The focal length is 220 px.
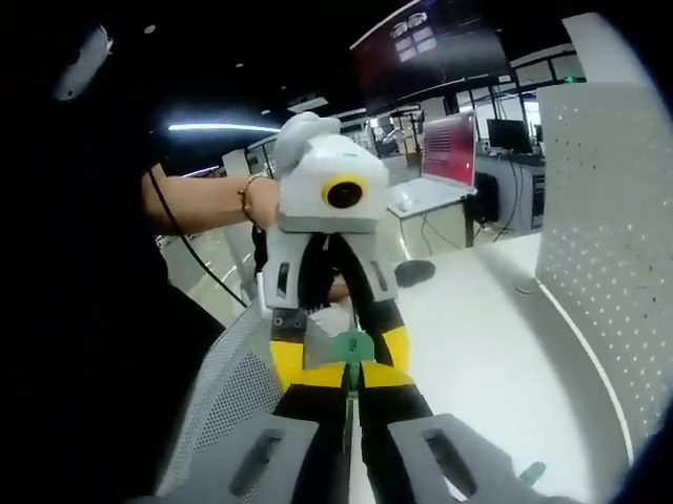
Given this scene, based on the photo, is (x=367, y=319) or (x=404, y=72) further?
(x=404, y=72)

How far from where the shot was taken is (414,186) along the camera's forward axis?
0.779 meters

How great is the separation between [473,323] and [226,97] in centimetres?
439.7

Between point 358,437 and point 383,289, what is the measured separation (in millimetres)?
210

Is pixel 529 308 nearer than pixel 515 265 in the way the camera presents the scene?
Yes

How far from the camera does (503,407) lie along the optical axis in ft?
0.602

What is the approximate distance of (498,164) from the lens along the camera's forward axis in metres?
1.951

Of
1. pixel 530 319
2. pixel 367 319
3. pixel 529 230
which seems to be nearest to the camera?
pixel 367 319

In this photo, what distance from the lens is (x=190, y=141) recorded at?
339.5 cm

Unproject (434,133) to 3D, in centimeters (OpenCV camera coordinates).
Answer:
(31.5, -46.5, 69.6)

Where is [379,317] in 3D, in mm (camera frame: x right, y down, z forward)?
(20, 42, 152)

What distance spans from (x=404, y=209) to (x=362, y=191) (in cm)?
49.8

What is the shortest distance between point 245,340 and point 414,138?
15.449 feet

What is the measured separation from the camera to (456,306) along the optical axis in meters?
0.373

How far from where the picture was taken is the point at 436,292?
0.424 metres

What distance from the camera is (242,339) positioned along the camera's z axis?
0.221m

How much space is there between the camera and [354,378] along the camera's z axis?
0.113 metres

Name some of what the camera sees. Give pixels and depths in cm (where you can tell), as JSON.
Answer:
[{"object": "thin green hook", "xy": [353, 344], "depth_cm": 12.7}, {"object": "grey mesh panel", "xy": [211, 420]}, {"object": "white perforated mounting plate", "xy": [615, 231]}]
